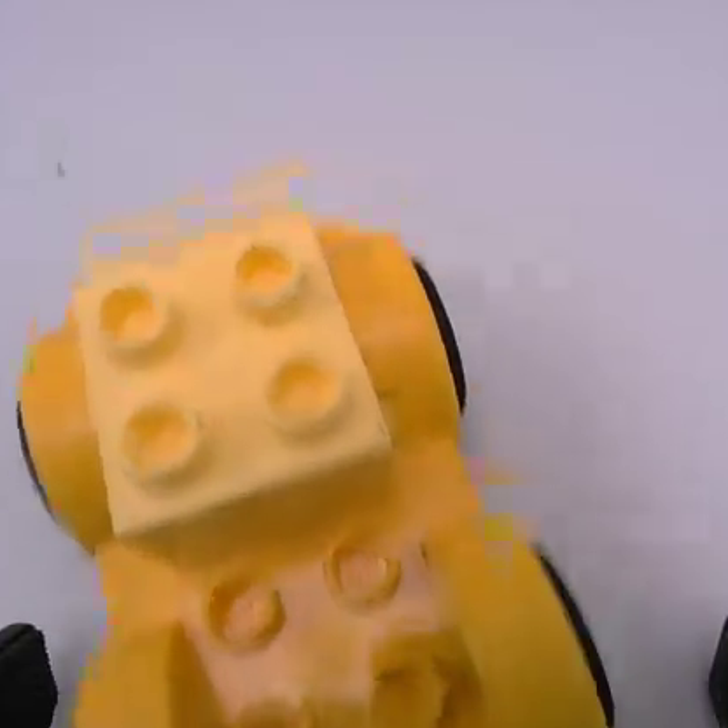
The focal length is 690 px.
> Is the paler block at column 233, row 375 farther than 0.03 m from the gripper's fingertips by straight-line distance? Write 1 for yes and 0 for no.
1
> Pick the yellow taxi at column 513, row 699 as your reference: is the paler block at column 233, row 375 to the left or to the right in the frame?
left
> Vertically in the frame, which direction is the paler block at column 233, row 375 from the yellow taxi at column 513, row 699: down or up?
up
